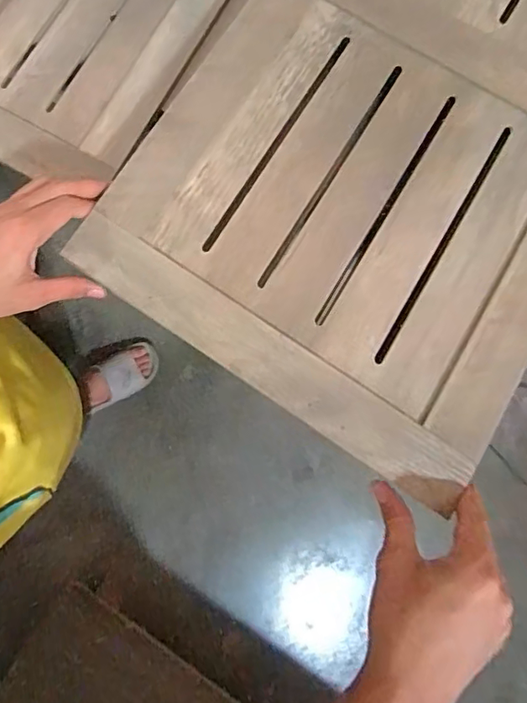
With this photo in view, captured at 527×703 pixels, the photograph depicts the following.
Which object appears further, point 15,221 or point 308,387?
point 308,387

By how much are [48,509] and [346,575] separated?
2.656 ft

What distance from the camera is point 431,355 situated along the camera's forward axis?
0.47 m

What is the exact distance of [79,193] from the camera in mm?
428

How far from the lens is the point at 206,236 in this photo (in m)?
0.46

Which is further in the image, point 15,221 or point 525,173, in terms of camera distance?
point 525,173

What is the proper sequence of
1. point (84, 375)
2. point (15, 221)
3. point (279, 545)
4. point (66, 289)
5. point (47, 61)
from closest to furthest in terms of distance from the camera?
point (15, 221), point (66, 289), point (47, 61), point (84, 375), point (279, 545)

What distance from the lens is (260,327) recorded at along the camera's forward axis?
1.501 ft

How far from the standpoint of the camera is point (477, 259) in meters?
0.47

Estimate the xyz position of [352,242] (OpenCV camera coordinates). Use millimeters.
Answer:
(78, -105, 471)

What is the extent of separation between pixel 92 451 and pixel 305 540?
2.085ft

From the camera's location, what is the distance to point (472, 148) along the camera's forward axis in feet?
1.58

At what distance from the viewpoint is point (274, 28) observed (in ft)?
1.51

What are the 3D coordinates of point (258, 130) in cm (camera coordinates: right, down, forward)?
(-0.6, -21.4, 46.2)

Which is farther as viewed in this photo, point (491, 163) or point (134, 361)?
point (134, 361)

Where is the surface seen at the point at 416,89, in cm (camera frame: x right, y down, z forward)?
(14.9, -26.0, 48.1)

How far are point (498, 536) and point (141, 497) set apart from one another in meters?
0.96

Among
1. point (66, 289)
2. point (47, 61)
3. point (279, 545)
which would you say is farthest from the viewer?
point (279, 545)

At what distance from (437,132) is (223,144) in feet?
0.67

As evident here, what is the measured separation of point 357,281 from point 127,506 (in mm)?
1219

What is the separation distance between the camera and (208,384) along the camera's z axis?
58.49 inches

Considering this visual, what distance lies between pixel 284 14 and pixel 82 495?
1343 millimetres

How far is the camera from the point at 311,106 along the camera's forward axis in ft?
1.53
